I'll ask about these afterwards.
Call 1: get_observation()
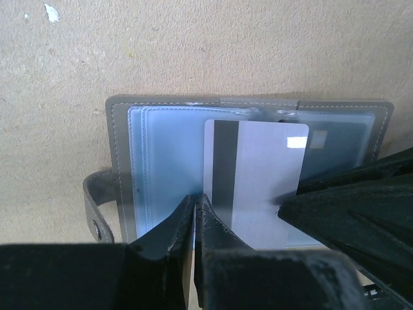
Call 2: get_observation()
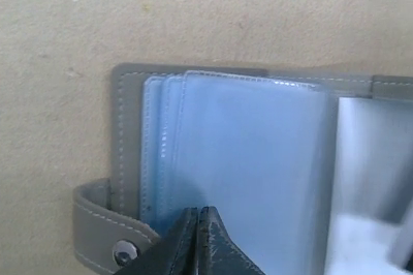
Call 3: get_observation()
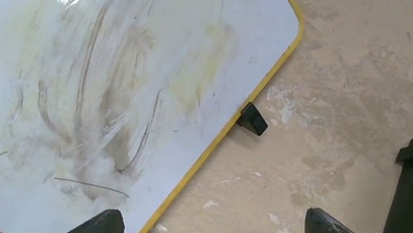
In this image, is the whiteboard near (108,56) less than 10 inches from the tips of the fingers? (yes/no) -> Yes
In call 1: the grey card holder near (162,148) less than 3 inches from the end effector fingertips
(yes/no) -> Yes
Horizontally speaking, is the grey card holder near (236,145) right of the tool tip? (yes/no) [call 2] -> Yes
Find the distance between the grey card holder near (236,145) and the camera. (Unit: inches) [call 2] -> Around 5.9 inches.
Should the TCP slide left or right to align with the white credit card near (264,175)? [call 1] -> Hmm, right.
